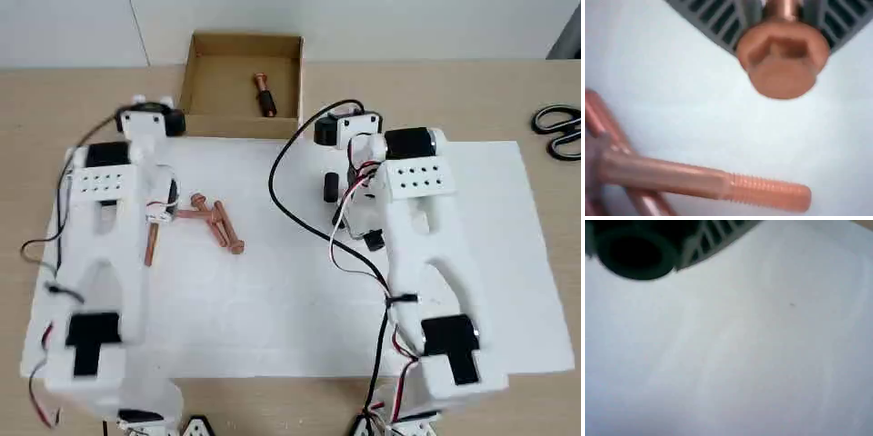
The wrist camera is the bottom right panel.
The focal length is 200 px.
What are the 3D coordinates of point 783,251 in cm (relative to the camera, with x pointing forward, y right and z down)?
(18.1, 5.1, -6.5)

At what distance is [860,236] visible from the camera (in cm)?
17.4

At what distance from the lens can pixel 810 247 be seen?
0.18 m

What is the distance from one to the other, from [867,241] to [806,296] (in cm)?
6.7

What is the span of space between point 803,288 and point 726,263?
0.251ft

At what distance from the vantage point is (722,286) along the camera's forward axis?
196 millimetres

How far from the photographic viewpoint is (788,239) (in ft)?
0.58

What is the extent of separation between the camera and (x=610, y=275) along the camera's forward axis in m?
0.20

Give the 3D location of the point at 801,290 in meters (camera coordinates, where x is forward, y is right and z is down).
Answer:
(0.195, 0.072, -0.033)

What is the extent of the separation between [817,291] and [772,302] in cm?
4.3

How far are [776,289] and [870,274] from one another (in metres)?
0.09

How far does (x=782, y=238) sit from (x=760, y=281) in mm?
40

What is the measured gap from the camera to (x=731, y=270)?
189 millimetres

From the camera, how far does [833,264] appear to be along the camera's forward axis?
184 millimetres

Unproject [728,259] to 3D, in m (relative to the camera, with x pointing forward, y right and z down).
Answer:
(0.185, 0.002, -0.059)

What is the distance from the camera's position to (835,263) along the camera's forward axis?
0.603ft

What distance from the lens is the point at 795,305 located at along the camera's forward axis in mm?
201

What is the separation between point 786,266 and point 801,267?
0.01m
